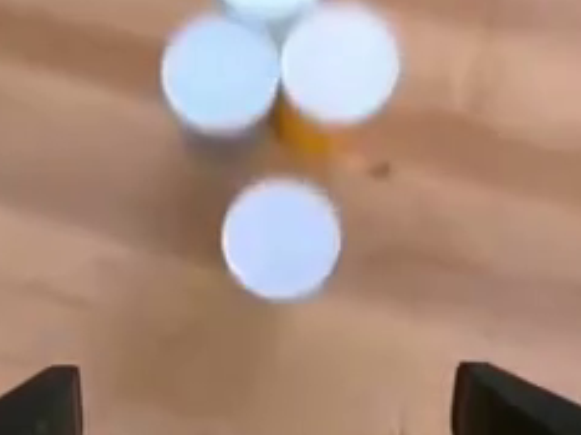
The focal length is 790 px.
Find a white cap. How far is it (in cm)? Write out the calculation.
Location: (280, 239)
Edges: (222, 239), (341, 239)
Apparent size = 341 - 222 = 119 px
Real size ≈ 2.6 cm
Distance from the camera = focal length * real size / apparent size = 790 * 2.6 / 119 = 17.3 cm
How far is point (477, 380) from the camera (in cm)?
9.8
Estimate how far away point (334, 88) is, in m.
0.173
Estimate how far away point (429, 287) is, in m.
0.236
